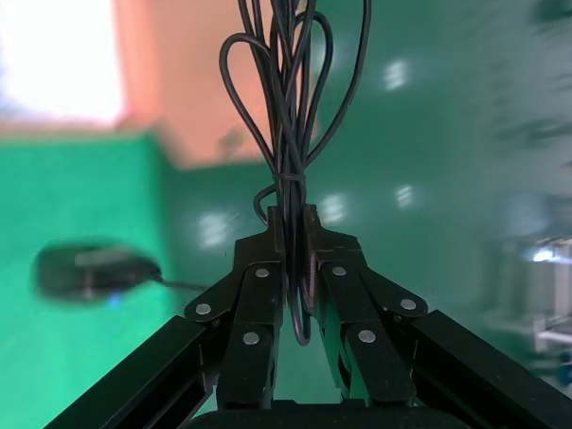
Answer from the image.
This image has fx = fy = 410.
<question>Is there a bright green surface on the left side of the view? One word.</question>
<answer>Yes</answer>
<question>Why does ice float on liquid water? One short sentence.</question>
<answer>Ice is less dense than liquid water.</answer>
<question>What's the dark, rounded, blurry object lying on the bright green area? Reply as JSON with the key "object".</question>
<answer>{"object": "computer mouse"}</answer>
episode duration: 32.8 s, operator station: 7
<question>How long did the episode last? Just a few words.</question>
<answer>32.8 seconds</answer>
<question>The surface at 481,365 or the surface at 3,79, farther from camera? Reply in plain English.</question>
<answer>For the surface at 481,365 versus the surface at 3,79, the deeper object is the surface at 3,79.</answer>
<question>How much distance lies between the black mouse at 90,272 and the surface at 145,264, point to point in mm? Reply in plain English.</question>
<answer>The distance of the black mouse at 90,272 from the surface at 145,264 is about 58 millimetres.</answer>
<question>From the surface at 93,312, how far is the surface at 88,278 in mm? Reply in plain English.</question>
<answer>Taking depth into account, the surface at 93,312 and the surface at 88,278 are 34 millimetres apart.</answer>
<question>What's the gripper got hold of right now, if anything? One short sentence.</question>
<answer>It is gripping a bundle of thin black cable.</answer>
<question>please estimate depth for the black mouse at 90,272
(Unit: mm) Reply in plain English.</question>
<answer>Measured from the camera, the black mouse at 90,272 is 393 millimetres away.</answer>
